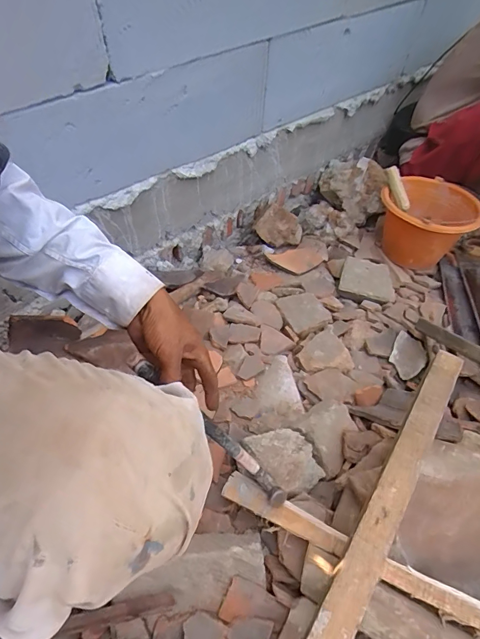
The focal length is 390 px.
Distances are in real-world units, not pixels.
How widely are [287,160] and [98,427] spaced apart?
108.7 centimetres

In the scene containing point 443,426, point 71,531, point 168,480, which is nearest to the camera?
point 71,531

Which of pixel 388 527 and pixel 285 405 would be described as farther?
pixel 285 405

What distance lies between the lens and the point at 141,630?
0.487m

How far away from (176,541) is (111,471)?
0.193ft

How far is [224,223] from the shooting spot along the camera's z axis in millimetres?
1109

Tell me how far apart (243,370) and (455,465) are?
0.393 m

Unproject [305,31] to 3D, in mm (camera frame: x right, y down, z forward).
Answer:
(136, -600, 818)

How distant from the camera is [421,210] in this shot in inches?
45.70

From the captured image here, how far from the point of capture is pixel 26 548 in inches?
6.67

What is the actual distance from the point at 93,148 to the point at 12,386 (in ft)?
2.070

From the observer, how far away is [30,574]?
0.168m

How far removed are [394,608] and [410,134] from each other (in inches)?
51.81

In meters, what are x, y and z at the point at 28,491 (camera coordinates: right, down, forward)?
(-0.093, 0.075, 0.172)

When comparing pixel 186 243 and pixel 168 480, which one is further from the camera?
pixel 186 243

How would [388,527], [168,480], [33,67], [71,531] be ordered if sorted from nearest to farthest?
1. [71,531]
2. [168,480]
3. [388,527]
4. [33,67]

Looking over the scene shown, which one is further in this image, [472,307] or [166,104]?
[472,307]

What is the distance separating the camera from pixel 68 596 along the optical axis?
0.555 feet

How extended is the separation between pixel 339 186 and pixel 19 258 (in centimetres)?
102.3

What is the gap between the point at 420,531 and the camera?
51.3cm

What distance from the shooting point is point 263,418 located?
0.716 meters

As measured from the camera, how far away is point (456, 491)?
551mm

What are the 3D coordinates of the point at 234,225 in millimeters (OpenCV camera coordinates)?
(-16, -276, 1155)
